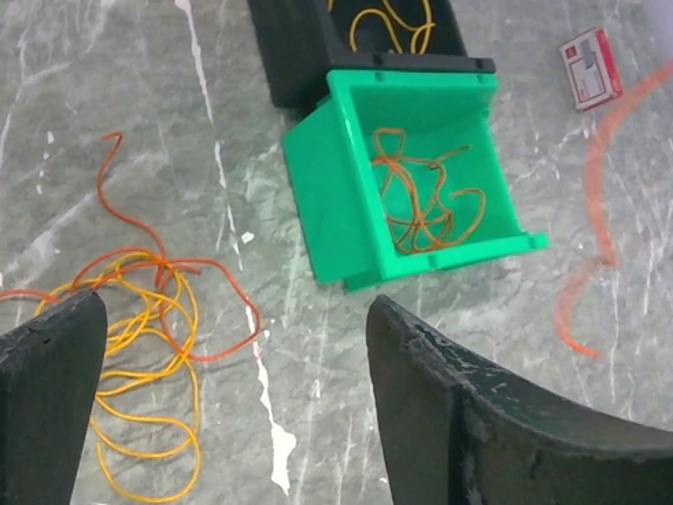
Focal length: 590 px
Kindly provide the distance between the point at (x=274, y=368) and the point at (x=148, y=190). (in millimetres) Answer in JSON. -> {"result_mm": 130}
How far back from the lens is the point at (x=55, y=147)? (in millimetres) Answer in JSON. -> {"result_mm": 307}
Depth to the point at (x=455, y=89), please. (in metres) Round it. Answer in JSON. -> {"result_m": 0.39}
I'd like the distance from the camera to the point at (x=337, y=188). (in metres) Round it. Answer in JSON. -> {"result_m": 0.35}
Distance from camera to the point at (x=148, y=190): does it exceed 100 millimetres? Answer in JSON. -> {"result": true}
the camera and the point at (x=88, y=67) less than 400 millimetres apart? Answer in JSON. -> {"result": true}
